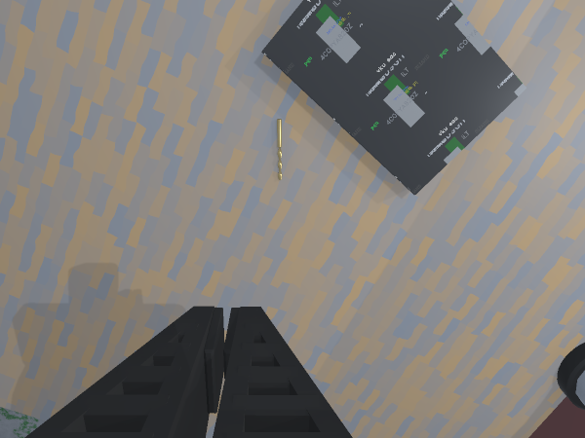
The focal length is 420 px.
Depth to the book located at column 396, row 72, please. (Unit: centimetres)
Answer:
roughly 33.9 centimetres
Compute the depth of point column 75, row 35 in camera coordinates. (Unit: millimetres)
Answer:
roughly 337 millimetres
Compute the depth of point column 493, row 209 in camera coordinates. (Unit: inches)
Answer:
roughly 16.1 inches
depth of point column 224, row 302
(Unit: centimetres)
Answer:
roughly 43.4 centimetres
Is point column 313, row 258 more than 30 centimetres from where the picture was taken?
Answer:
yes
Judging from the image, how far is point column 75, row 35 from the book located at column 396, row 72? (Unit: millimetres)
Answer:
roughly 260 millimetres
